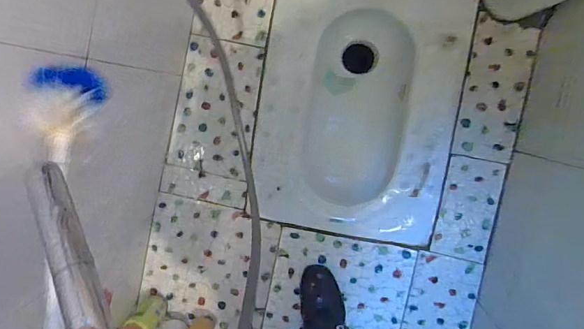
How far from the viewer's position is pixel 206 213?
91.7 centimetres

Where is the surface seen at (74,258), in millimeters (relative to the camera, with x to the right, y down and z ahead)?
(-154, 65, 275)

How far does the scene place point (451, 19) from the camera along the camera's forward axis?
2.741 ft

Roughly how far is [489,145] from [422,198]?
17.3 centimetres

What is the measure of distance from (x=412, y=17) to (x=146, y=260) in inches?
32.82

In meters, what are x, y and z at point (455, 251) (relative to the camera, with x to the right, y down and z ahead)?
(0.345, 0.184, 0.881)

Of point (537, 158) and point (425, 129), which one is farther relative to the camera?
point (425, 129)

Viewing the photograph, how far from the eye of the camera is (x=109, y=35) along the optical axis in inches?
25.18

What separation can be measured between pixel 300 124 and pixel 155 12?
1.254 feet

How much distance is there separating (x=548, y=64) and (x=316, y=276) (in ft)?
2.108

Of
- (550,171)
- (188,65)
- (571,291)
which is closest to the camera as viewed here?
(571,291)

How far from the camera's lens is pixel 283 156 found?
0.906 metres

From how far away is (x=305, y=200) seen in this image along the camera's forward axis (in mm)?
915

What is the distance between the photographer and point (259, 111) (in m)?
0.881

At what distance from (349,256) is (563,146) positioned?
1.524 feet

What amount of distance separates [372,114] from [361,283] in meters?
0.388

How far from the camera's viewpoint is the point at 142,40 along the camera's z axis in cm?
68.6

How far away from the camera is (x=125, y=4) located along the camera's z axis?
0.630 m

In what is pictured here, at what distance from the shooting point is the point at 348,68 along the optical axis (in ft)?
3.272

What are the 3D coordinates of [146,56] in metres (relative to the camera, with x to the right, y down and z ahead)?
(-0.272, -0.202, 0.711)

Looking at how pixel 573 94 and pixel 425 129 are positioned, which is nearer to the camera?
pixel 573 94

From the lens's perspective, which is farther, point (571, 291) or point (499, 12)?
point (499, 12)

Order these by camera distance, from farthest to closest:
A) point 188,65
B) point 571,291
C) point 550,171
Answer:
point 188,65, point 550,171, point 571,291
